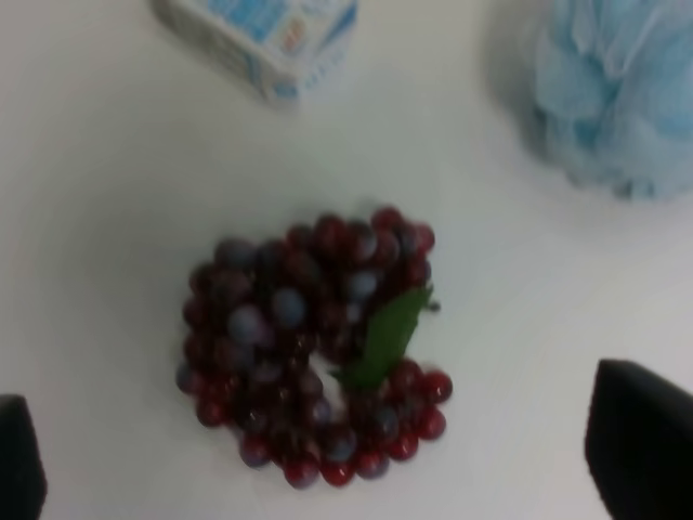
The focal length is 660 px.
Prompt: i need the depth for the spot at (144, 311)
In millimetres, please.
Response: 368

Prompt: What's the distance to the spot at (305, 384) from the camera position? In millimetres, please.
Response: 333

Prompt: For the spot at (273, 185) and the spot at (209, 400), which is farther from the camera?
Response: spot at (273, 185)

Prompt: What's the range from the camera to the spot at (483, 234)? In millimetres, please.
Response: 386

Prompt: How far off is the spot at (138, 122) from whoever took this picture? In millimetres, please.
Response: 394

